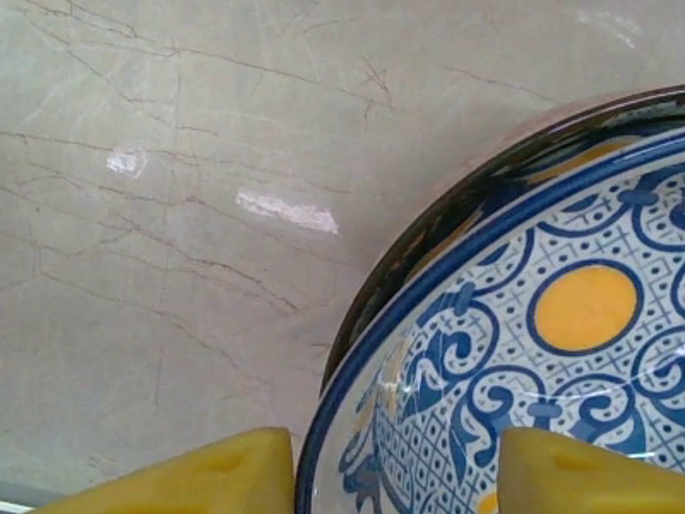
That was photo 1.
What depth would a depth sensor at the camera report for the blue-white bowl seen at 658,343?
Around 5.6 inches.
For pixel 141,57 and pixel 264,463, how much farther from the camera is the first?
Around 2.3 inches.
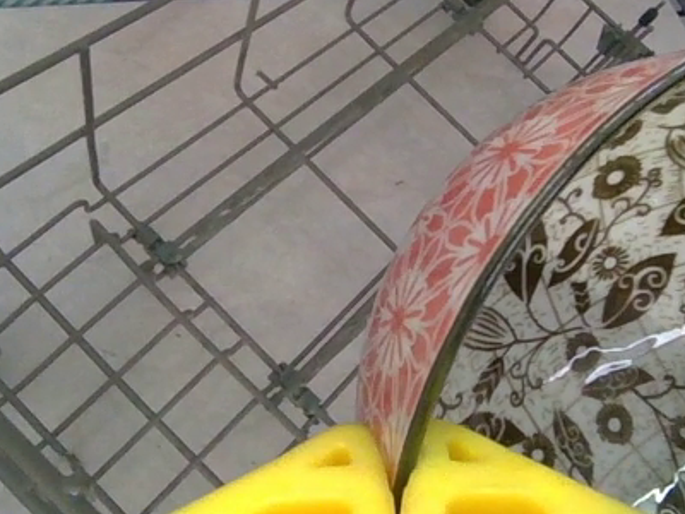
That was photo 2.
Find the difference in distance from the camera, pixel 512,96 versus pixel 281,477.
Around 18.7 inches.
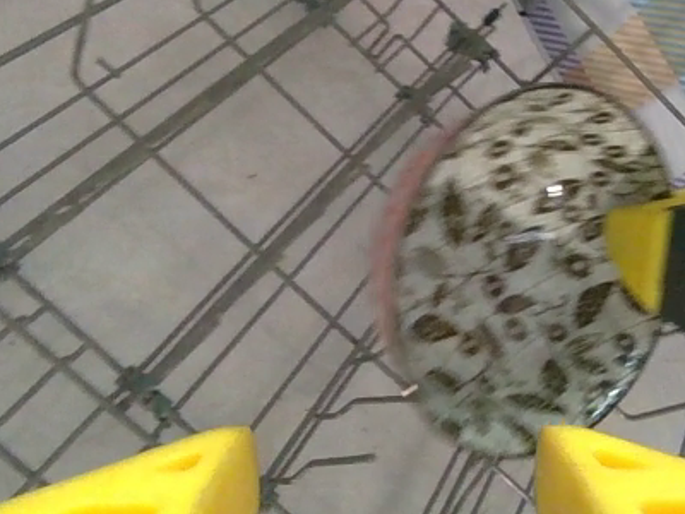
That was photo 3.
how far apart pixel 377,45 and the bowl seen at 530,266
Around 15.7 inches.
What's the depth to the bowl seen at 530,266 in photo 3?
Around 9.6 inches.
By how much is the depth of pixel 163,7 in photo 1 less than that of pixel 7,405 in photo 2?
9.6 inches.
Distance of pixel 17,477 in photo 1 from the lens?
Around 7.6 inches.
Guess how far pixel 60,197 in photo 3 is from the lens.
Around 16.5 inches.
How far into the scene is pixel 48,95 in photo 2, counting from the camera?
Around 17.6 inches.
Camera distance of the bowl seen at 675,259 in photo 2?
Around 5.6 inches.
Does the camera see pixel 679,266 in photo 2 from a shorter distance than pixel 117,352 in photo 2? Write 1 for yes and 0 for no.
1
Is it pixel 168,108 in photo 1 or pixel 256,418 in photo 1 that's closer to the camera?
Pixel 168,108 in photo 1.
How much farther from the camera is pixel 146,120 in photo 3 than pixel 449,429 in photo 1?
12.6 inches.
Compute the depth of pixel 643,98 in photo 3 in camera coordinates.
Around 27.6 inches.
